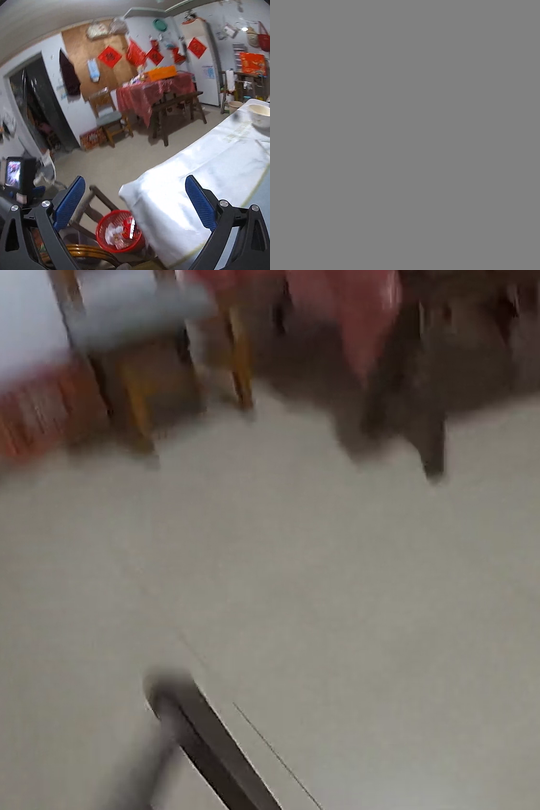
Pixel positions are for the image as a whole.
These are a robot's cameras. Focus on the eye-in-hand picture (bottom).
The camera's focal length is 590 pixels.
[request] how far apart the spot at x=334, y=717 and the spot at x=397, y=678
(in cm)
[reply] 13.6 centimeters
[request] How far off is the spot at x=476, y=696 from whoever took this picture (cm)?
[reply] 95.9 centimeters
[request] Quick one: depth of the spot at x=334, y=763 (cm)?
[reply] 89.9 centimeters
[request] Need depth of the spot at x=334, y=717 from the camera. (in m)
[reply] 0.969 meters
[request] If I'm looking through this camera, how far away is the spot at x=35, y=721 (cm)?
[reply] 104.6 centimeters
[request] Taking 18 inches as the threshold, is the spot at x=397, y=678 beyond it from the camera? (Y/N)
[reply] Y
